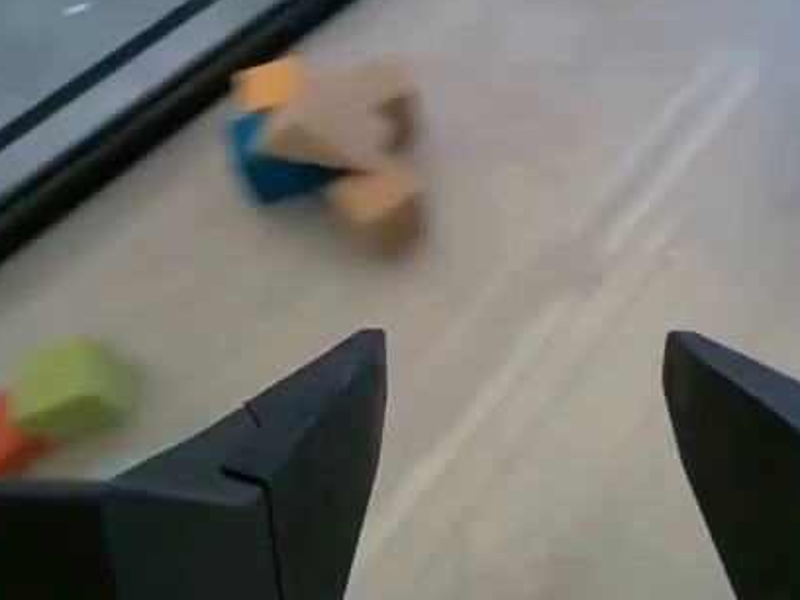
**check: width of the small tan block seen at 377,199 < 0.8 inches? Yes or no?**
No

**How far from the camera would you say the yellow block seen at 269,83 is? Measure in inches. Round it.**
12

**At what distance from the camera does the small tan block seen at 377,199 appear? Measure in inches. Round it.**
11

